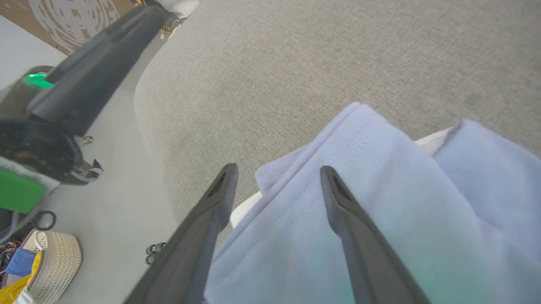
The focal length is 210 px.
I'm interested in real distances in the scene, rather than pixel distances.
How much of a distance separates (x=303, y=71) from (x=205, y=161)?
14.2 centimetres

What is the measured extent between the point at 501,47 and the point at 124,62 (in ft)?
0.805

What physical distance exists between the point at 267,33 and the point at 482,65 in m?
0.206

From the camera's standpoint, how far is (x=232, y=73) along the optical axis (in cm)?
25.8

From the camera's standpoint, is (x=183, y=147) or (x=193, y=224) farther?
(x=183, y=147)

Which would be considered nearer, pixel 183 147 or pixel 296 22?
pixel 296 22

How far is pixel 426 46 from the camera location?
0.161 meters

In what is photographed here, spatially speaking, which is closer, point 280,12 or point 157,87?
point 280,12

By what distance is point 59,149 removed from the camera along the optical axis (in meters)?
0.122

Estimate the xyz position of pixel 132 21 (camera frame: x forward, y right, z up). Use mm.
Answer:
(112, -76, 72)

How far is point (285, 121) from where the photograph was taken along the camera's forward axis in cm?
19.6

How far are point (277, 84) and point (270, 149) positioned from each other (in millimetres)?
72

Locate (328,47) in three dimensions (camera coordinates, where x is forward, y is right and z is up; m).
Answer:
(0.201, 0.056, 0.101)

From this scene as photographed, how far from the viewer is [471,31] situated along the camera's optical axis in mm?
150

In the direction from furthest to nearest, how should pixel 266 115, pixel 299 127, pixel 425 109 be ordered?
pixel 266 115
pixel 299 127
pixel 425 109

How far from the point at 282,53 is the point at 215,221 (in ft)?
0.664

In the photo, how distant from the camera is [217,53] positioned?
290 millimetres

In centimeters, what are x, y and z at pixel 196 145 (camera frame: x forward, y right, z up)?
(25.4, -9.0, 0.8)

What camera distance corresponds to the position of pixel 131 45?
0.114 m

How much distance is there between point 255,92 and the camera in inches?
8.94

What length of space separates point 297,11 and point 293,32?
0.034 m

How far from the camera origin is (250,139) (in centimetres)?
21.1

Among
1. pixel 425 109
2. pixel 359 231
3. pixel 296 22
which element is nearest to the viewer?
pixel 359 231
